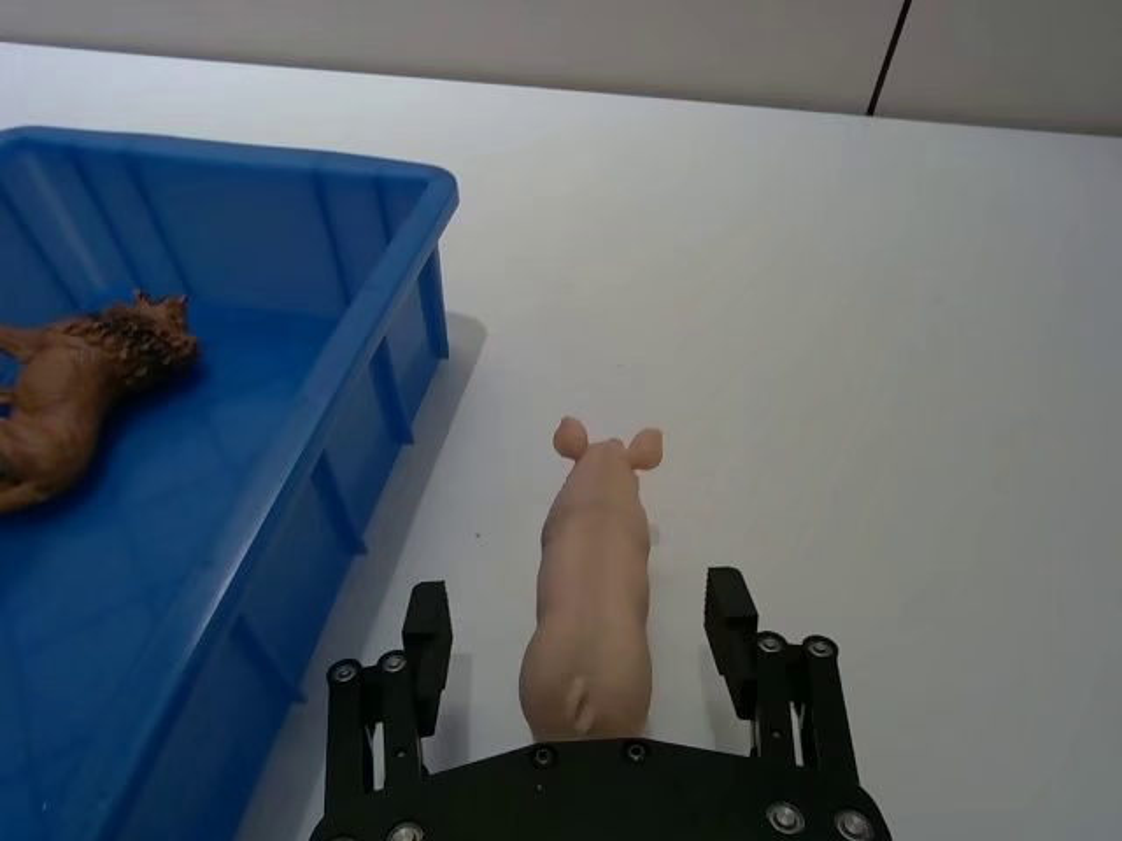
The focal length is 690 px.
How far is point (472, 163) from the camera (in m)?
0.392
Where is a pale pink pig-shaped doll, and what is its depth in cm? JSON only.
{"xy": [598, 528], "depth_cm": 17.3}
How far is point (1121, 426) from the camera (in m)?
0.266
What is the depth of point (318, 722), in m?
0.184
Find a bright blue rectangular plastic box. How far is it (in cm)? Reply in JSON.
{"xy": [362, 437], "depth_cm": 20.9}
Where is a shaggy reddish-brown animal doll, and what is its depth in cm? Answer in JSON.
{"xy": [81, 377], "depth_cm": 23.1}
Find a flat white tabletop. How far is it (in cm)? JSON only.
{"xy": [842, 318], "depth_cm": 30.8}
